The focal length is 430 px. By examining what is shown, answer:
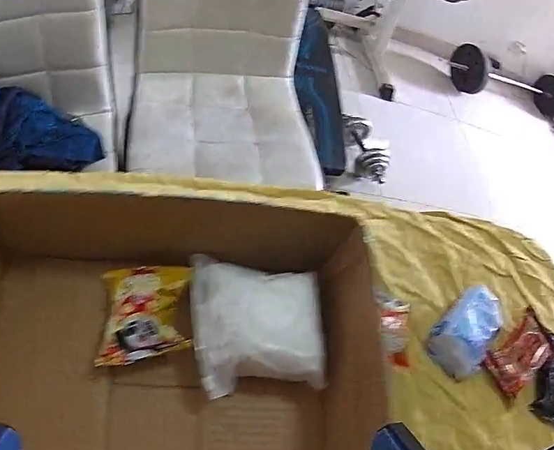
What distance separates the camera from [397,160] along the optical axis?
5.485 feet

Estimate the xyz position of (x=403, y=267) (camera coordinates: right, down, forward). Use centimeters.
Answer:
(14.9, 4.5, 48.5)

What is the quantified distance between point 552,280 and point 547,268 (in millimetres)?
21

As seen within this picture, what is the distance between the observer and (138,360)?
1.089ft

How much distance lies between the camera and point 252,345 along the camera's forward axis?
331mm

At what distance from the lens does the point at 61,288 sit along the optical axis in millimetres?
361

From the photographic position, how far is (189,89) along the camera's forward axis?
3.261ft

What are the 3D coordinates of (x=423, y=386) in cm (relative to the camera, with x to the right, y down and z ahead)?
(16.6, 16.5, 42.4)

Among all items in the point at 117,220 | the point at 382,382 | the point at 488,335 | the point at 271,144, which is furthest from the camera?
the point at 271,144

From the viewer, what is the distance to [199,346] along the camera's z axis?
0.341 metres

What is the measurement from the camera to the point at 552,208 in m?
1.902

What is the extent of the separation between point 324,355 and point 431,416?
0.494ft

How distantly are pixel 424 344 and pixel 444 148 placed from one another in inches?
61.83

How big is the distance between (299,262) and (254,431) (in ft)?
0.539

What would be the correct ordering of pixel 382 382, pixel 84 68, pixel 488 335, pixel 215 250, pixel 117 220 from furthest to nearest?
1. pixel 84 68
2. pixel 488 335
3. pixel 215 250
4. pixel 117 220
5. pixel 382 382

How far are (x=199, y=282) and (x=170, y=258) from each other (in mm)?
44

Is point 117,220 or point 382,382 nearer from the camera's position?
point 382,382

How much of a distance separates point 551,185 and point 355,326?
87.99 inches

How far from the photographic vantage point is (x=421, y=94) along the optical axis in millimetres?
2010

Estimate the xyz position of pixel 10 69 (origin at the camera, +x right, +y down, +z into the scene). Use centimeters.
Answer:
(-53.3, -35.8, 73.8)

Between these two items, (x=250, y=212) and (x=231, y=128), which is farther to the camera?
(x=231, y=128)

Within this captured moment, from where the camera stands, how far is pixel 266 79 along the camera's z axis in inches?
42.25

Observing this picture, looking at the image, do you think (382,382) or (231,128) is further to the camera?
(231,128)
